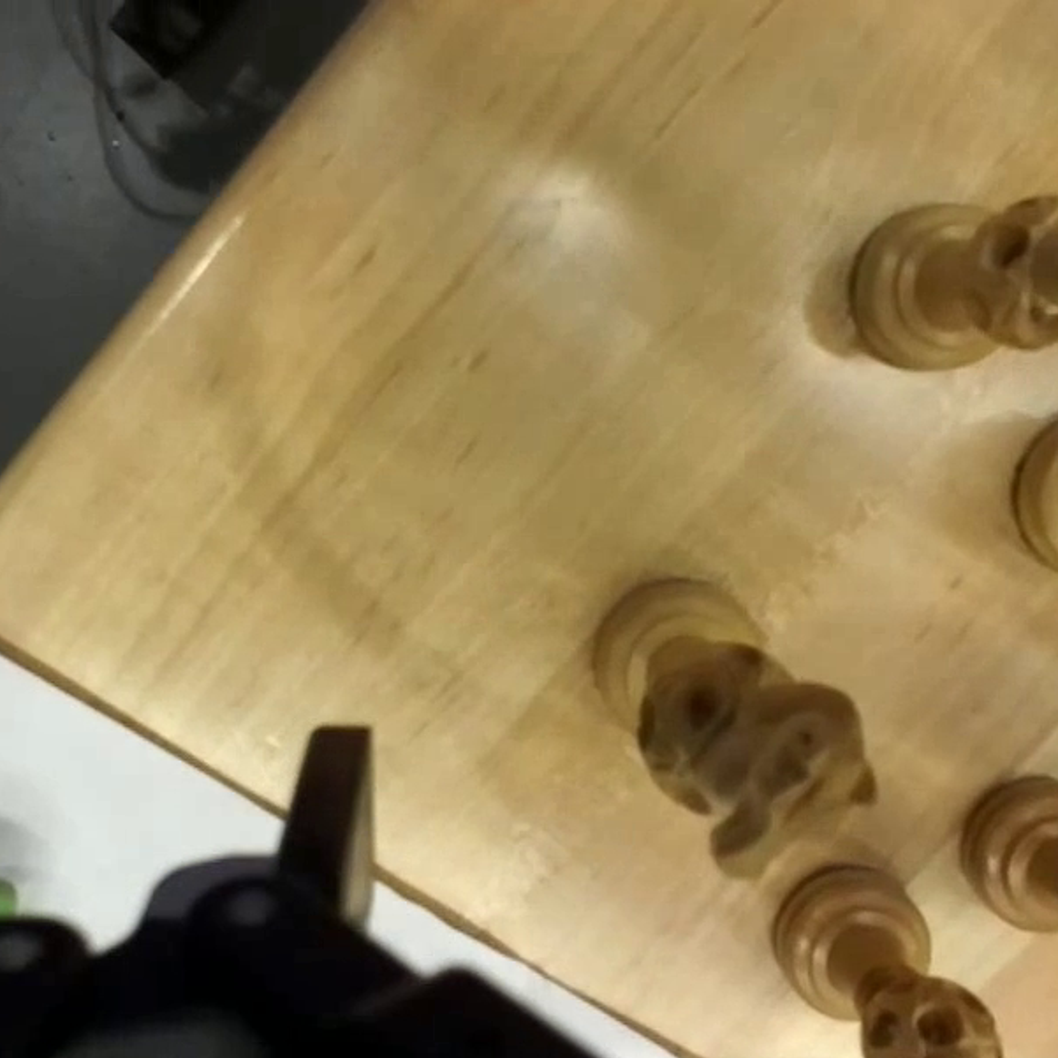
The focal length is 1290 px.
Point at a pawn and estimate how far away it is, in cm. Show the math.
Location: (979, 279)
Endpoints: (998, 212), (1007, 346)
Apparent span = √((1007 − 998)² + (346 − 212)²) = 134 px
Actual span ≈ 1.8 cm
Depth = focal length × actual span / apparent span = 1290 × 1.8 / 134 = 17.3 cm
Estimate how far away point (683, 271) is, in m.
0.225
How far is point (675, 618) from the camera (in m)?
0.225
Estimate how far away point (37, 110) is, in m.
1.169
